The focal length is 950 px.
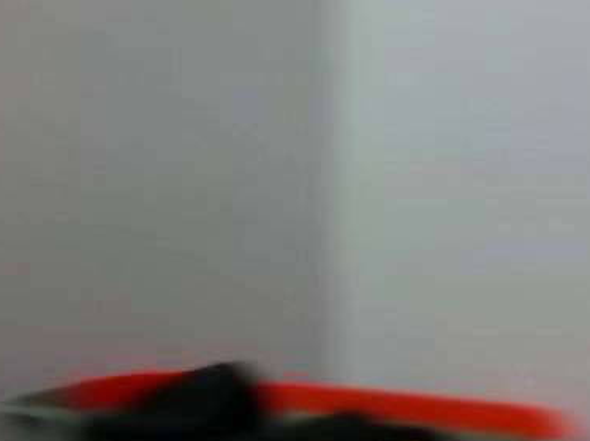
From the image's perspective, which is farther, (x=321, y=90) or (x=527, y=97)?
(x=321, y=90)

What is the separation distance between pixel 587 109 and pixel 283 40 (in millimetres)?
347

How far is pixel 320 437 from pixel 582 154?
29.4cm

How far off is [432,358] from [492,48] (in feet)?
0.851

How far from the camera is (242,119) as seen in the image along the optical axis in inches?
36.14

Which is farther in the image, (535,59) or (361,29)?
(361,29)

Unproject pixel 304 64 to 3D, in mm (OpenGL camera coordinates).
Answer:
(9, 151, -927)

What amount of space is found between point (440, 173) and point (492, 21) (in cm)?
12.8

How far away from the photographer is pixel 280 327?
3.081 ft

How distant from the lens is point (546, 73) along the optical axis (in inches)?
28.17

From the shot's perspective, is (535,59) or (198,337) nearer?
(535,59)

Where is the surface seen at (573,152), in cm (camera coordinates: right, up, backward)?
(20.3, 5.0, -70.4)

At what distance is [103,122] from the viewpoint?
842 millimetres

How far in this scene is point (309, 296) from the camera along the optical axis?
3.028ft

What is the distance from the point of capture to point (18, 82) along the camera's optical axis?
2.630 feet

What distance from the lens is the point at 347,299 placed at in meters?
0.884

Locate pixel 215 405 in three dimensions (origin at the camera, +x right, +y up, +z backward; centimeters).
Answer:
(-5.2, -12.2, -62.6)

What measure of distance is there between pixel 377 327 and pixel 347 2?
0.297 m

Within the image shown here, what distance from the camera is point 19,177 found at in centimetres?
80.1

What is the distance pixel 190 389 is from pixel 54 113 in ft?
1.011

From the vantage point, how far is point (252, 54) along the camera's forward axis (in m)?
0.926
